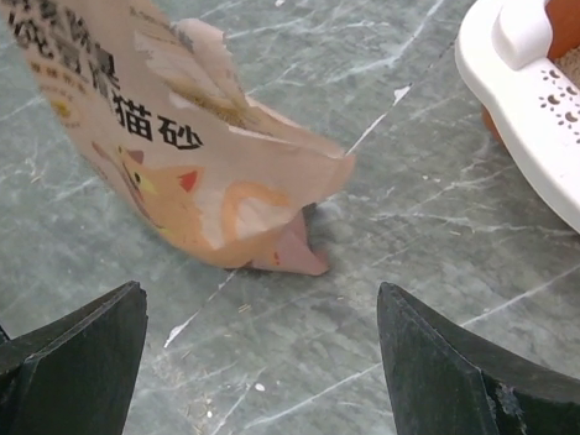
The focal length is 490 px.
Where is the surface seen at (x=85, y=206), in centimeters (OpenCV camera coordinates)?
(-20.2, -1.0, 47.7)

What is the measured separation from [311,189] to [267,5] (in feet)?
1.154

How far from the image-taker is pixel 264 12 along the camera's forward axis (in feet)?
1.740

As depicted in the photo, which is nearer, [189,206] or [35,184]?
[189,206]

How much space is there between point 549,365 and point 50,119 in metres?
0.531

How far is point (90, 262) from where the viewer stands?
1.485ft

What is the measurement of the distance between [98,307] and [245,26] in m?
0.470

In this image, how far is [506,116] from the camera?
0.319m

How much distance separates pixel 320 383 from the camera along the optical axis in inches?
14.93

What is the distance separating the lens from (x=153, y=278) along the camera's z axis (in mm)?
436

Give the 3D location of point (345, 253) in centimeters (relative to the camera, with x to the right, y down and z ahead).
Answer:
(4.7, 3.1, 41.6)

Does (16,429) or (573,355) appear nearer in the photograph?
(16,429)

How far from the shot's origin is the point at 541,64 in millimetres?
329

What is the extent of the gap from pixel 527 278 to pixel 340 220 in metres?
0.156

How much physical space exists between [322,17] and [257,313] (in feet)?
1.030

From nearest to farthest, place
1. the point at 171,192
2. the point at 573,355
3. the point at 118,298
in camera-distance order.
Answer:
the point at 118,298 < the point at 171,192 < the point at 573,355

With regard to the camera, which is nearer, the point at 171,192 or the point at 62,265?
the point at 171,192

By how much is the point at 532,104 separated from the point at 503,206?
0.113 meters

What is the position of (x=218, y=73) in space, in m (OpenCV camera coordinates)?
(-0.035, -0.070, 0.239)

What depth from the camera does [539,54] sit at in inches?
12.92

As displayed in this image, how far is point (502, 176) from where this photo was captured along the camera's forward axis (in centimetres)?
41.9

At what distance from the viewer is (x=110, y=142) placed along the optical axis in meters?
0.311

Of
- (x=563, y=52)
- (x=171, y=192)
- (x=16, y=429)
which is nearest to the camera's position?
(x=16, y=429)
